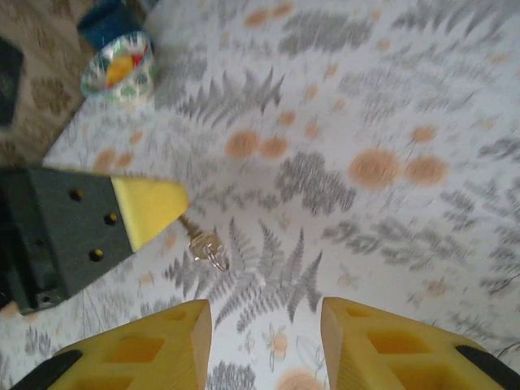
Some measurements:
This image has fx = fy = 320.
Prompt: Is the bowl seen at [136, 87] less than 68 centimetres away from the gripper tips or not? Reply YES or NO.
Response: YES

